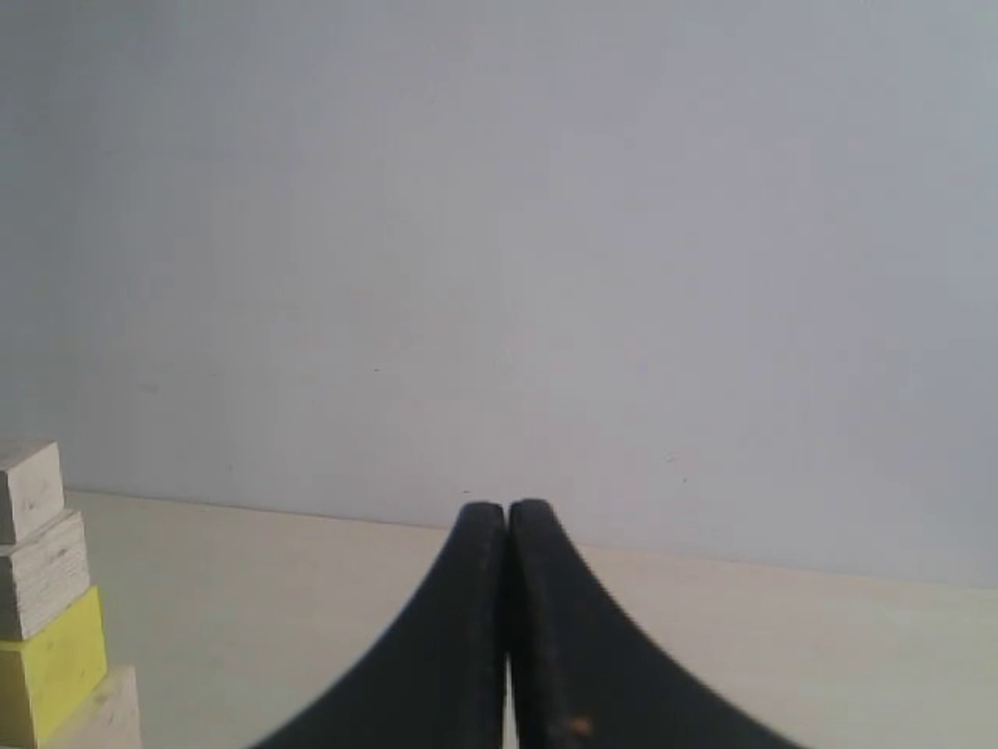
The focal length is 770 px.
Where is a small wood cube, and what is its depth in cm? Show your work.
Pixel: (33, 500)
Edges: (31, 442), (31, 532)
Size in the image = 532 - 442 = 90 px
Real size ≈ 4.6 cm
Distance from the camera = focal length · real size / size in the image = 770 · 4.6 / 90 = 39.4 cm
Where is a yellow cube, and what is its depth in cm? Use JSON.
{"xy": [50, 671], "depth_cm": 40.4}
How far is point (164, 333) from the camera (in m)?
0.778
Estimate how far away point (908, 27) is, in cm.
61.0
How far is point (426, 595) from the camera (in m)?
0.088
